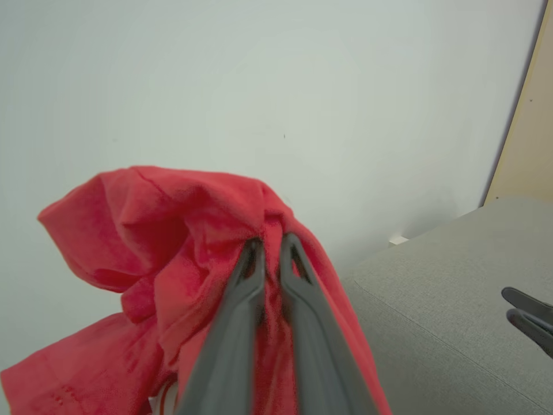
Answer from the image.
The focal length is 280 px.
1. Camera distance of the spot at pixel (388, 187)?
I'd say 95.9 centimetres.
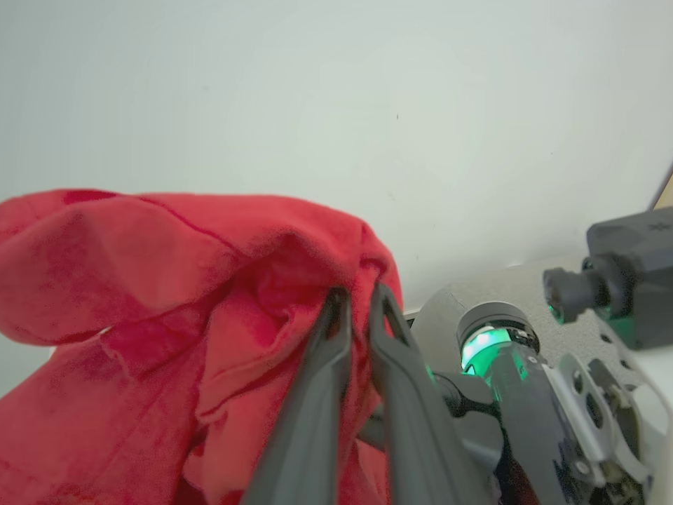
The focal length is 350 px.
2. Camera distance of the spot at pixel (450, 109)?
I'd say 68.0 centimetres.
